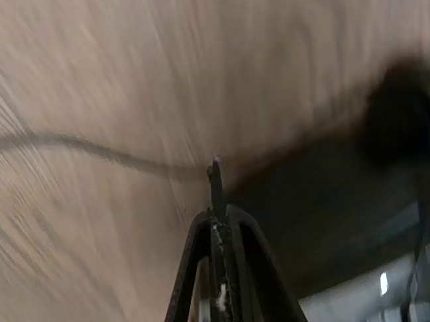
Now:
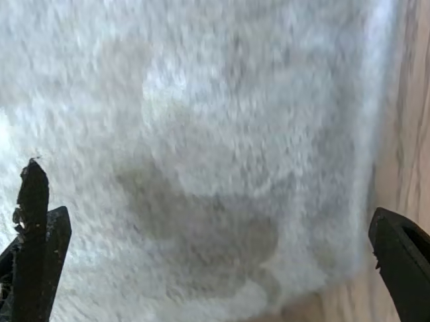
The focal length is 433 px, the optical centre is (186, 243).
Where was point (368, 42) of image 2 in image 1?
out of view
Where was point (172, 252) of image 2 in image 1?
out of view
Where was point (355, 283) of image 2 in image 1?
out of view
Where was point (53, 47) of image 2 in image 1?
out of view
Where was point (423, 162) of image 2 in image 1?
out of view
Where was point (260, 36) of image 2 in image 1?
out of view
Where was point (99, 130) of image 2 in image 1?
out of view
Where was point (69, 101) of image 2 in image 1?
out of view
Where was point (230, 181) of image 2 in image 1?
out of view
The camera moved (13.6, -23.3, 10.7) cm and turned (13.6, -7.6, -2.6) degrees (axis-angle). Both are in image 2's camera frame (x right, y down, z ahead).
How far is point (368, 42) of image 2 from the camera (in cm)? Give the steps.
In image 1: out of view, so can't triangulate
Depth by eye ≈ 17.0 cm
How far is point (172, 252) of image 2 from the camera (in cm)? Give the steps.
In image 1: out of view, so can't triangulate
Depth by eye ≈ 20.3 cm
